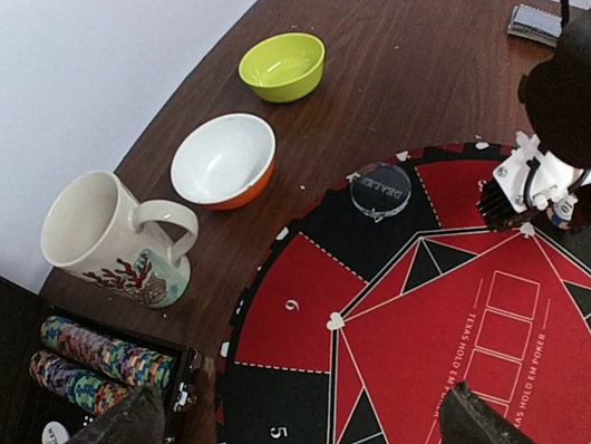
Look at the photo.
end effector approach distance the mug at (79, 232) (mm) = 209
the white bowl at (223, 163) forward distance from tips along the tool axis (mm) = 343
lateral move to align with the mug (mm) = 207 left
